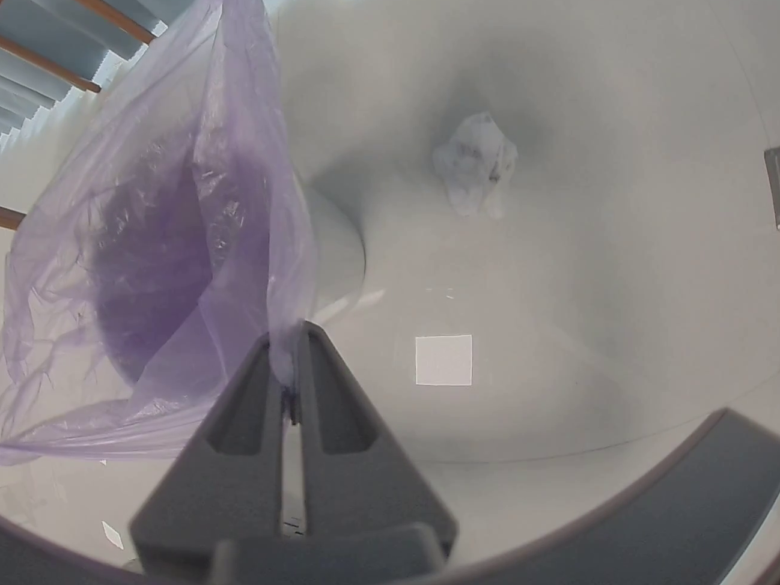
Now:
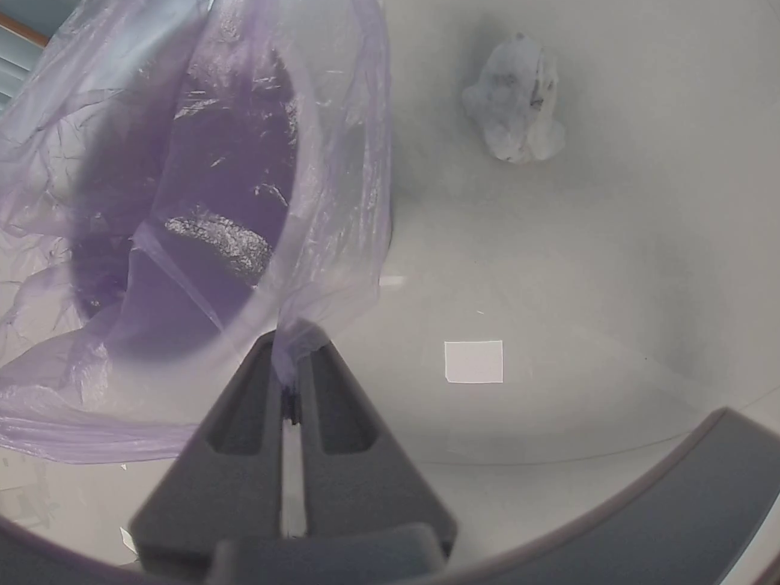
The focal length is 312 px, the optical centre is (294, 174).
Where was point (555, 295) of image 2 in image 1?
[499, 326]
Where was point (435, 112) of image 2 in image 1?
[408, 163]
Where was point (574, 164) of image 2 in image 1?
[524, 219]
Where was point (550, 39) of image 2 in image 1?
[516, 100]
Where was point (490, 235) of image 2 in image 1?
[448, 276]
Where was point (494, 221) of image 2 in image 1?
[452, 265]
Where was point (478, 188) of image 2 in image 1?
[440, 235]
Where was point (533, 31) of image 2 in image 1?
[502, 91]
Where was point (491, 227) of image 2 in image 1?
[449, 269]
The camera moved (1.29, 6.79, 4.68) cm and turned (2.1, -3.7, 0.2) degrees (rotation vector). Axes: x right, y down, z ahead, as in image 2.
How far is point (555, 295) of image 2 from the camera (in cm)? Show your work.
In image 1: (499, 326)
Lens distortion: too large to triangulate
Depth ~ 21.0 cm
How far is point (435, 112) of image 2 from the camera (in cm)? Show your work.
In image 1: (408, 163)
Lens distortion: too large to triangulate
Depth ~ 31.8 cm
